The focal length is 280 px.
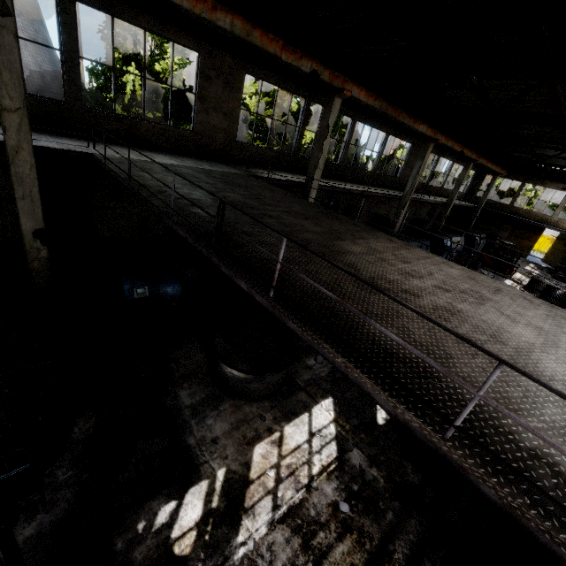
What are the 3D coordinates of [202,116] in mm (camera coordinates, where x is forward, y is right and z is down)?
(11273, -3188, -6641)

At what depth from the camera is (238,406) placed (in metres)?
6.46

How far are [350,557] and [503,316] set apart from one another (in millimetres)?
4414

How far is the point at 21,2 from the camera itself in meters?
48.5

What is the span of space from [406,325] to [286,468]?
13.6 ft

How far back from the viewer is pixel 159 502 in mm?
4539

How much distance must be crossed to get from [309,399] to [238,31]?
1024 centimetres

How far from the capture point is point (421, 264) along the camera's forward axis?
534 cm

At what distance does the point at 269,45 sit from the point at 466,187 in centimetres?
3543

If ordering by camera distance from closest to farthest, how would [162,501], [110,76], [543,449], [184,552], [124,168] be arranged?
[543,449] → [184,552] → [162,501] → [124,168] → [110,76]

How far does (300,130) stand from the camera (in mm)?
14648

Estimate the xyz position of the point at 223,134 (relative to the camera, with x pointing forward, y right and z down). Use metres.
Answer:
(12.16, -2.56, -6.36)

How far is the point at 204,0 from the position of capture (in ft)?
23.5

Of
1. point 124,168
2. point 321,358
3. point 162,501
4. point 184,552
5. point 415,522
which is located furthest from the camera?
point 321,358

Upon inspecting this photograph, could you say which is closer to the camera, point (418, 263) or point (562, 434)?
point (562, 434)

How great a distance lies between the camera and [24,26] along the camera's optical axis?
4903cm

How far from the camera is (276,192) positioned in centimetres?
880

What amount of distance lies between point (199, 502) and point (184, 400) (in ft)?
6.81

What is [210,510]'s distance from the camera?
4602 mm

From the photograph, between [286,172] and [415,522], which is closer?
[415,522]

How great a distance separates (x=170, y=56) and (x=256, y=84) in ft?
30.0

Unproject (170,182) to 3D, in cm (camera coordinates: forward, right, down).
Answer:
(658, -262, -233)
